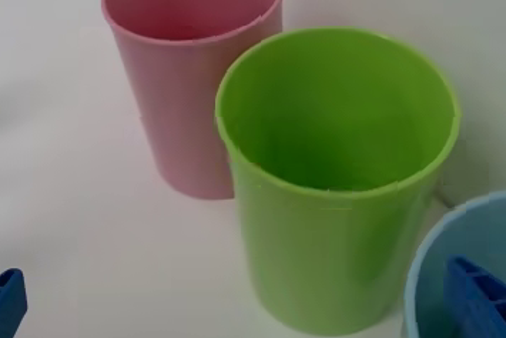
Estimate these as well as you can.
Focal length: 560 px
what length is the green bin at x=334, y=166
Approximately 25.5 cm
Planning a pinch grasp on the green bin at x=334, y=166: how wide is it?
Approximately 14.3 cm
What distance is the pink bin at x=174, y=26 from the camera at?
Approximately 62.0 cm
Find the distance between the pink bin at x=174, y=26 and the green bin at x=334, y=166.
Approximately 23.1 cm
What's the distance to the green bin at x=334, y=166 from the camera position?
Approximately 55.4 cm
